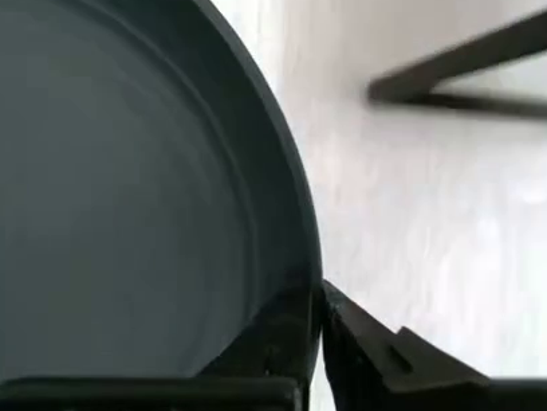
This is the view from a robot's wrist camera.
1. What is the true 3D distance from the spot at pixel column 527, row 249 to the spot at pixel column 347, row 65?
Roughly 13.6 cm.
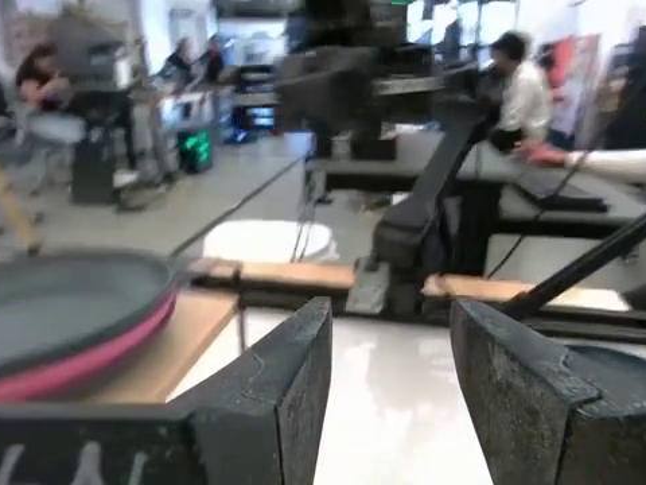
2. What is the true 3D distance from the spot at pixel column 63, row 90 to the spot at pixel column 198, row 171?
Roughly 152.1 cm.
